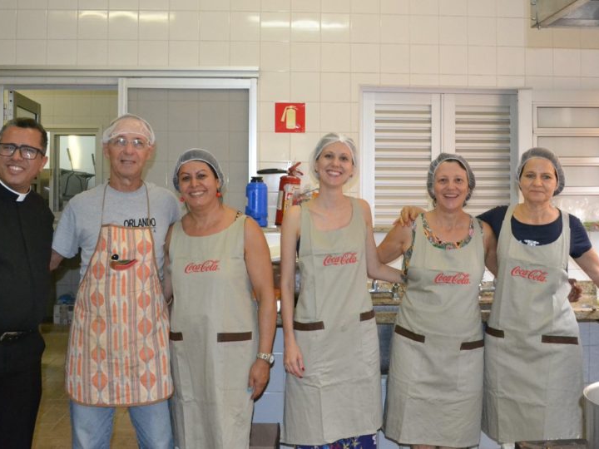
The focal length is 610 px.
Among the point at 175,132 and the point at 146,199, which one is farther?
the point at 175,132

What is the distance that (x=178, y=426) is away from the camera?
82.3 inches

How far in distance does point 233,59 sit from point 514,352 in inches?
125

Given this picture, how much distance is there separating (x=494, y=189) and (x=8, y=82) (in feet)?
12.4

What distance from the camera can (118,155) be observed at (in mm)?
2094

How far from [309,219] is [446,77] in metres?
2.81

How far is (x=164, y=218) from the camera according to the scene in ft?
7.07

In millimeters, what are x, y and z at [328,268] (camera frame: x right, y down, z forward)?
(103, 158, 2152)

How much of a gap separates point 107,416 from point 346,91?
3120 mm

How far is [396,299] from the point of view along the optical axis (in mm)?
2635

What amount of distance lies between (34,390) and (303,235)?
106 centimetres

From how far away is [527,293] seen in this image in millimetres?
2132

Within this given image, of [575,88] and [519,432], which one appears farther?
[575,88]

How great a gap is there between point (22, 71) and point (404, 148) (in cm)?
291

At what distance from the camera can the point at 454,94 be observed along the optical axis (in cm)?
470

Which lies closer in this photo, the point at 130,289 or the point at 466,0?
the point at 130,289

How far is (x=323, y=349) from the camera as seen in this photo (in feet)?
6.96

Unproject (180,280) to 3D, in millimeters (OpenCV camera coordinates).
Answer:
(-401, 189, 2071)

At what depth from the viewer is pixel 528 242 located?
7.09 ft

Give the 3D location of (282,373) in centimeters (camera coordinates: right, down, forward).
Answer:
(-7, 64, 262)

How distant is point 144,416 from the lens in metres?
2.06
